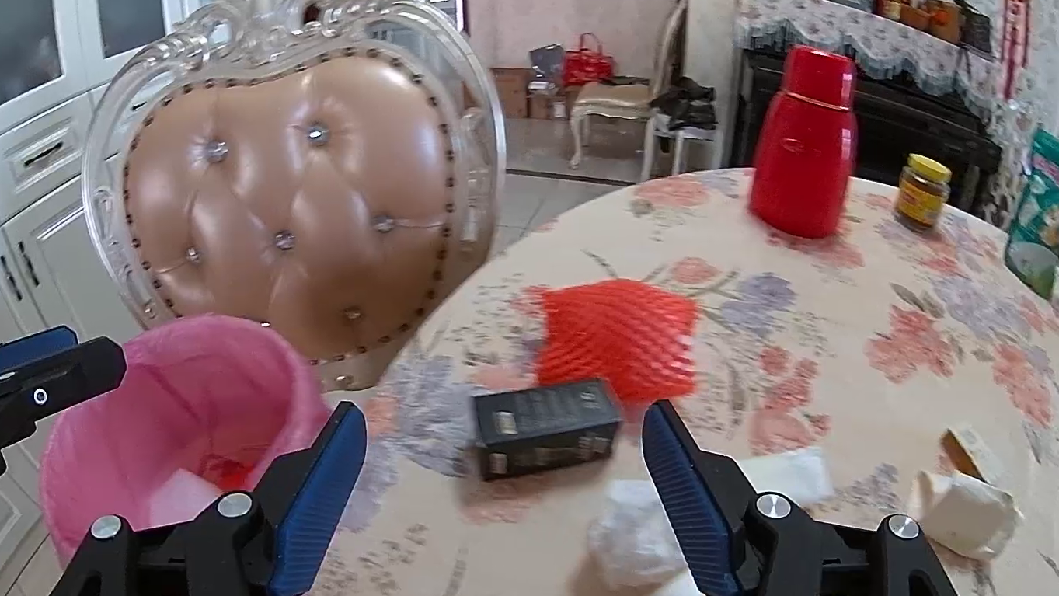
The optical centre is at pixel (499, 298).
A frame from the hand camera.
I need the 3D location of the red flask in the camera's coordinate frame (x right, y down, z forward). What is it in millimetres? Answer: [361, -164, 477]
